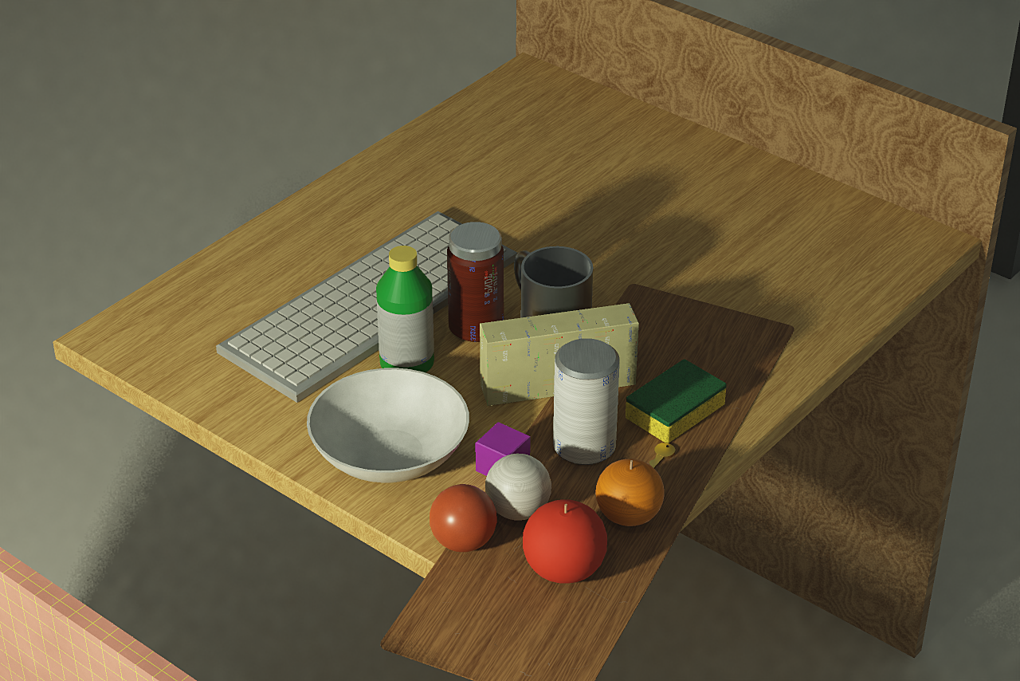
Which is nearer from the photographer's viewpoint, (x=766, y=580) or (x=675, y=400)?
(x=675, y=400)

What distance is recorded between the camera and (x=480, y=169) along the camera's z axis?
8.323 feet

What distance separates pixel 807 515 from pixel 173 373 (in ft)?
3.423

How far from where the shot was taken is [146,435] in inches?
127.34

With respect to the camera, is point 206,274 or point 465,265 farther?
point 206,274

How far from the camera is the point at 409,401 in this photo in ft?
7.024

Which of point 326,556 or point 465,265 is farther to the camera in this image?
point 326,556

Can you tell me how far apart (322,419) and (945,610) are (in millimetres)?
1214

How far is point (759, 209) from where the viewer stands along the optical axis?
2467 mm

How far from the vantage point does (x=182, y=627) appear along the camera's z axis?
2.898 meters

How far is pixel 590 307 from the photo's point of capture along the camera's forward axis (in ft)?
7.330

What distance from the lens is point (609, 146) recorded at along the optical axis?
2.580 m

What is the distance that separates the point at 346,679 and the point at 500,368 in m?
0.846

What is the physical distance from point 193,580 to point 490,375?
1.000 m

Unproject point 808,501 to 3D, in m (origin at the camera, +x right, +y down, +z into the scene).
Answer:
(0.422, 0.228, 2.838)

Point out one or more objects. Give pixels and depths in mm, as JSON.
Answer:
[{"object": "jar", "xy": [474, 278], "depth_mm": 2195}, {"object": "bowl", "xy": [388, 423], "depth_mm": 2136}]

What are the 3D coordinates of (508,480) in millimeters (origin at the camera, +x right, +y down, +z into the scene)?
(-1, 138, 1982)

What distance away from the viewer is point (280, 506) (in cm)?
310.2
